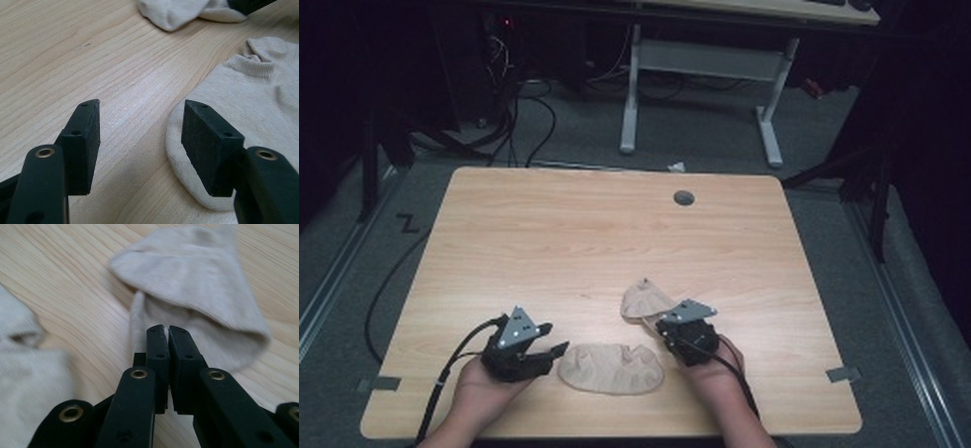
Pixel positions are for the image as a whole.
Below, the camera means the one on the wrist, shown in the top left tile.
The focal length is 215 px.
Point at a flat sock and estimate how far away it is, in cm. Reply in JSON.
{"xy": [267, 105], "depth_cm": 15.3}
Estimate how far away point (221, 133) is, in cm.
7.2
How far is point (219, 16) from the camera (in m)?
0.214
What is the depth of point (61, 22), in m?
0.212
